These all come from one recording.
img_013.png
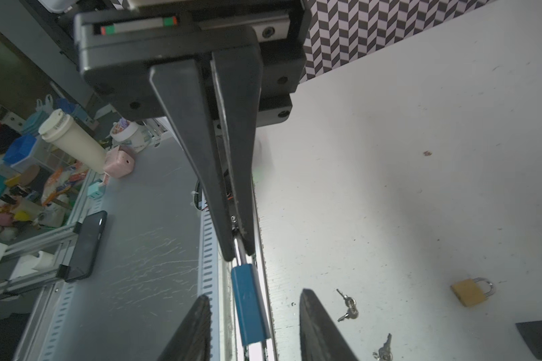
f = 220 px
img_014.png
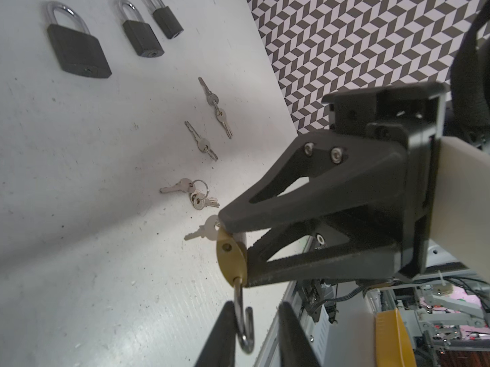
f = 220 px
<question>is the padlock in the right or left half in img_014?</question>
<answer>left</answer>
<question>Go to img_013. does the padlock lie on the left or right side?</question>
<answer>right</answer>
